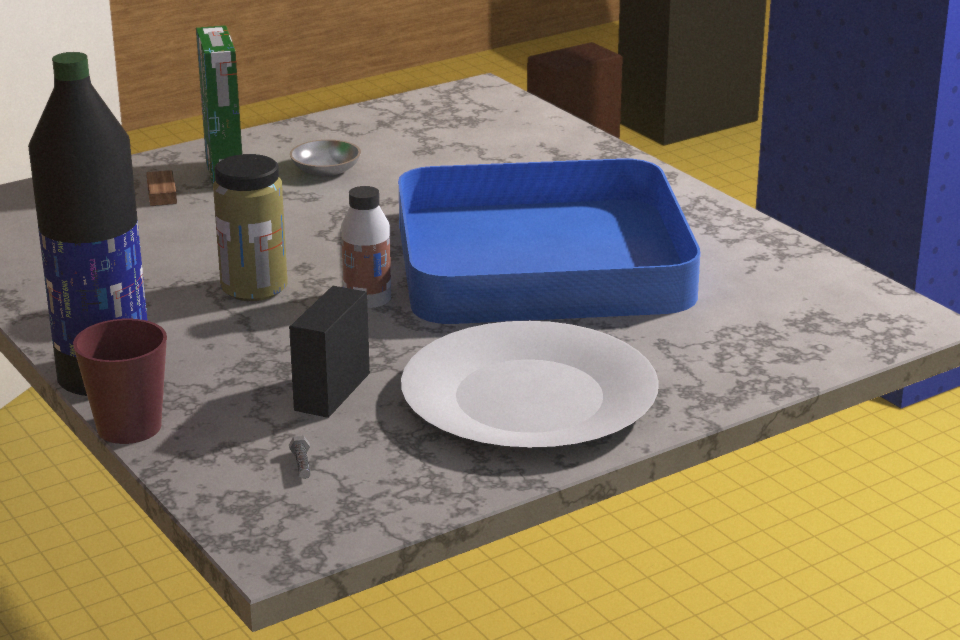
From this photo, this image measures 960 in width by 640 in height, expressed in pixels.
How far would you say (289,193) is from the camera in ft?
6.91

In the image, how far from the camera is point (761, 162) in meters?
3.32

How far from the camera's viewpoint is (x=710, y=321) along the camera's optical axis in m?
1.82

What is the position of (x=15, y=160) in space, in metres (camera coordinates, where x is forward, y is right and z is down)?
(3.091, -0.778, -0.267)

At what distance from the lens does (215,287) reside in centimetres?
189.3

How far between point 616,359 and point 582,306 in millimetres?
114

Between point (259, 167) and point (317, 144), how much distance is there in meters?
0.37

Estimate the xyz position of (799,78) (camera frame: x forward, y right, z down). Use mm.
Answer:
(3178, 550, -416)

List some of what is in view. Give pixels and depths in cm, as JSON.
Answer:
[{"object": "box", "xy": [329, 351], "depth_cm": 163.4}, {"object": "bottle", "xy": [366, 246], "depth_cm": 182.0}]

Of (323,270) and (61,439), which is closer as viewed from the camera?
(323,270)

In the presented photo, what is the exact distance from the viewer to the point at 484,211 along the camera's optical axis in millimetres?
2053

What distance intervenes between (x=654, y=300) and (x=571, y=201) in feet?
0.92

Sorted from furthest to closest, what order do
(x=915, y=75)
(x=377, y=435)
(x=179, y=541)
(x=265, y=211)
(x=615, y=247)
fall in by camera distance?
(x=915, y=75)
(x=615, y=247)
(x=265, y=211)
(x=377, y=435)
(x=179, y=541)

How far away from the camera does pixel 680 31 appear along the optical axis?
4.14 meters

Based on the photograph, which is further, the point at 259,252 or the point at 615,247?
the point at 615,247

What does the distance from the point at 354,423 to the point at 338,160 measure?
1.981 feet

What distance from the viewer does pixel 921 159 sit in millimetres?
2980

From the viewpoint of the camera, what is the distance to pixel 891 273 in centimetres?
310.9
